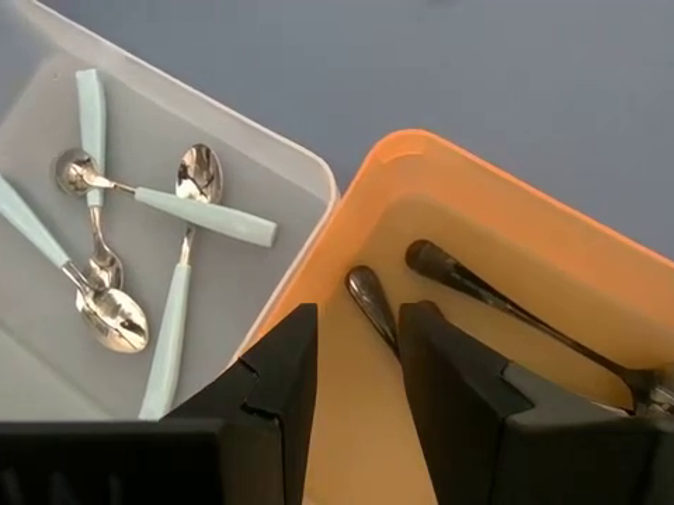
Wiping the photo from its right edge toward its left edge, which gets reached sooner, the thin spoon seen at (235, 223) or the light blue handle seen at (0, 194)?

the thin spoon

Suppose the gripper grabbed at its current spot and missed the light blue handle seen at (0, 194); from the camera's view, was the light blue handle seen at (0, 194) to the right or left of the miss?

left

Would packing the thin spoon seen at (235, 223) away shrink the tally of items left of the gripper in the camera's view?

yes

